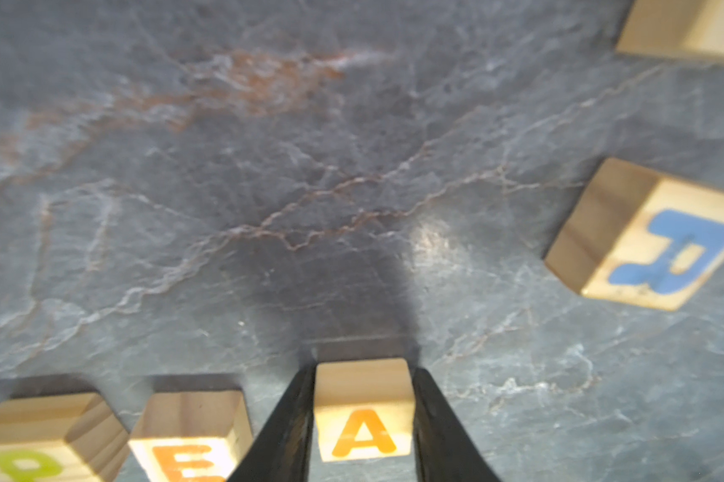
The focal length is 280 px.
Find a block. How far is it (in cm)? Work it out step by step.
Position in the image: (653, 230)
Edge pixels: (631, 304), (670, 175)
Size in pixels = √((670 − 631)² + (304 − 175)²) = 135 px
True size ≈ 3.1 cm
Distance = focal length × true size / size in pixels = 280 × 3.1 / 135 = 6.4 cm
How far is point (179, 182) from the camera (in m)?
0.064
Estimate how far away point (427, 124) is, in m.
0.061
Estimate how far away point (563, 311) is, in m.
0.090
